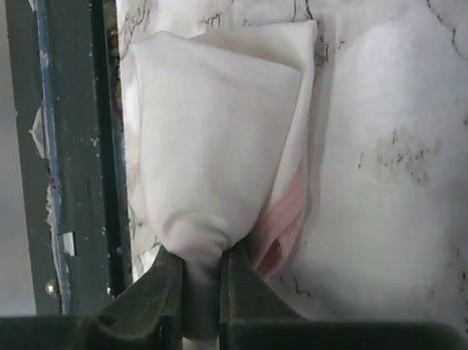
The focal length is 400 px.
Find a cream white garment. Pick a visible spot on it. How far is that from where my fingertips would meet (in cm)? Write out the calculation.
Where the fingertips would meet: at (210, 246), depth ≈ 14.9 cm
Cream white garment: at (225, 97), depth ≈ 11.2 cm
Ahead = object depth - fingertip depth = 11.2 - 14.9 = -3.7 cm
Right of the fingertips ≈ 0.6 cm
Down from the fingertips ≈ -4.7 cm
Distance = √(ahead² + right² + down²) = √((-3.7)² + 0.6² + (-4.7)²) = 6.0 cm
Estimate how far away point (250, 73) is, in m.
0.11
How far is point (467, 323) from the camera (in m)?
0.10
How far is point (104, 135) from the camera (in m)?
0.23
